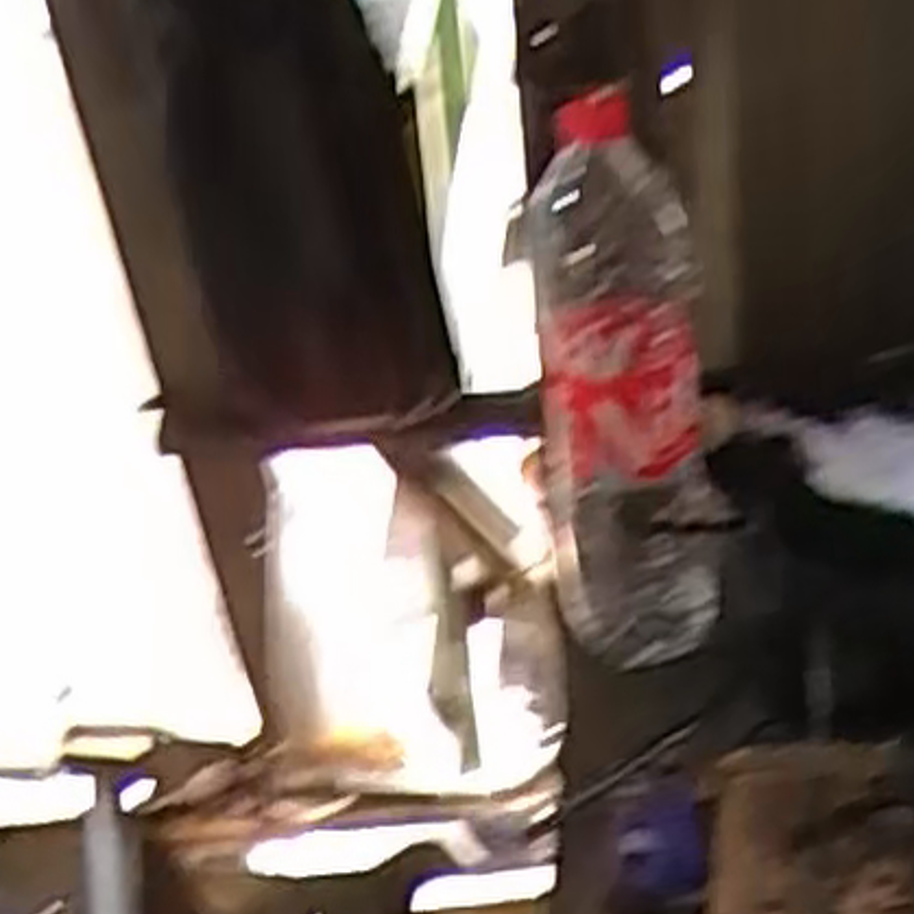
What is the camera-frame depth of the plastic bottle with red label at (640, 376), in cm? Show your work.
Edges: (600, 85), (659, 667)
Real size across the line of sight ≈ 32.6 cm
Size in the image = √((659 - 600)² + (667 - 85)²) = 585 px
Focal length ≈ 1480 px
Depth = focal length · real size / size in the image = 1480 · 32.6 / 585 = 82.5 cm
